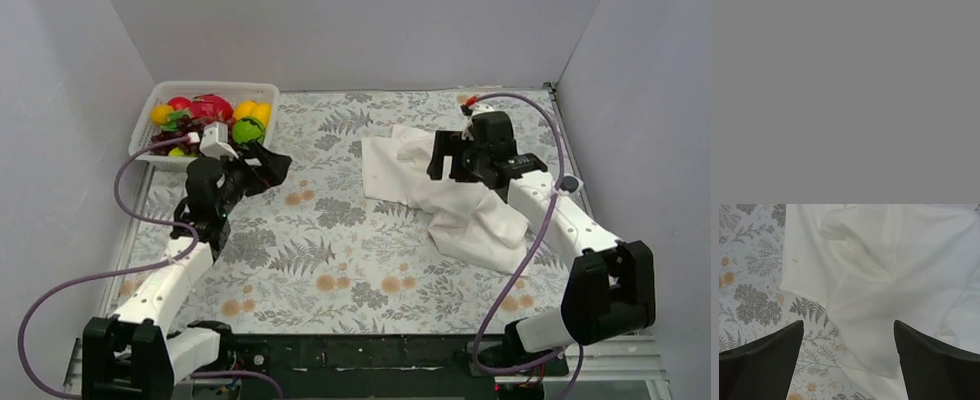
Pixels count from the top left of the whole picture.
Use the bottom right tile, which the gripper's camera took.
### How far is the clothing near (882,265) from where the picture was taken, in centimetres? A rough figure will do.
27cm

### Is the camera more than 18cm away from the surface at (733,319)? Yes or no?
yes

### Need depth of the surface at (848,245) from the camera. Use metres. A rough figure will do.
0.29m

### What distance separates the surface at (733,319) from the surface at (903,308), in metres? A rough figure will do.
0.37m

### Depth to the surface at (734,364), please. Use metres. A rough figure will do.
0.06m

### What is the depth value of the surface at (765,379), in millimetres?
83mm

